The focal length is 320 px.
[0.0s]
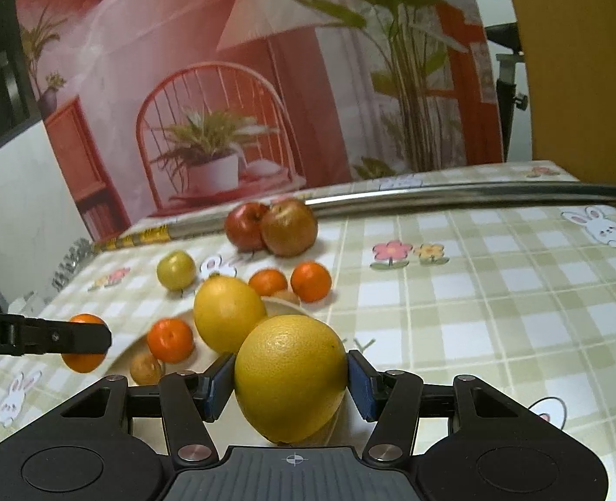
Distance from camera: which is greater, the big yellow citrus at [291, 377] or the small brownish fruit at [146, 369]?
The small brownish fruit
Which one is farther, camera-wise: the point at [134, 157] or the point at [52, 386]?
The point at [134, 157]
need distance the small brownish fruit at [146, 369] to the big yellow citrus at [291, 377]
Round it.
Approximately 0.16 metres
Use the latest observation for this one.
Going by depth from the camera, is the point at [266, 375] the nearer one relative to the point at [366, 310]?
Yes
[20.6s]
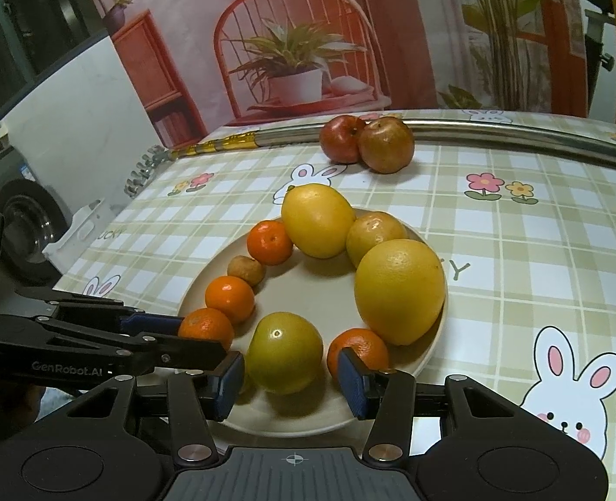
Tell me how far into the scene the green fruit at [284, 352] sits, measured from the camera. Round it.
Approximately 0.14 metres
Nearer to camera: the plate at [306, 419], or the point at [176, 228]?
The plate at [306, 419]
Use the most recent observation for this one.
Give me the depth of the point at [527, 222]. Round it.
Approximately 0.24 metres
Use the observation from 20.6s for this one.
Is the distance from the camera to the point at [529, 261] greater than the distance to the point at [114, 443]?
Yes
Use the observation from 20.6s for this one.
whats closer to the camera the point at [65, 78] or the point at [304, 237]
The point at [304, 237]
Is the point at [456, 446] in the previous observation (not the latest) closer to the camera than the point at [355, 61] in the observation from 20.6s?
Yes
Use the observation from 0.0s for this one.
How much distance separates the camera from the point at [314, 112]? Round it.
Approximately 0.70 metres
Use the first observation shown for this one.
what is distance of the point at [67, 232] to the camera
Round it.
Approximately 1.17 metres
